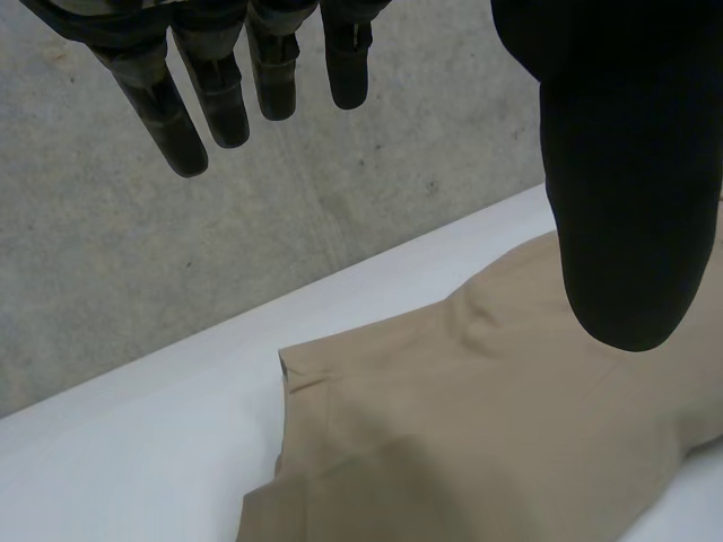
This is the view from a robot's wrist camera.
Input: Under 200 cm from the camera, the spot at pixel <189, 344>?
(A) No (B) Yes
Output: (B) Yes
Input: I need to know: is the spot at pixel <331, 236> over 40 cm from the camera?
(A) Yes (B) No
Output: (A) Yes
Input: Tell me the distance between the camera and the spot at pixel <60, 398>.
(A) 178 cm (B) 103 cm (C) 60 cm
Output: (C) 60 cm
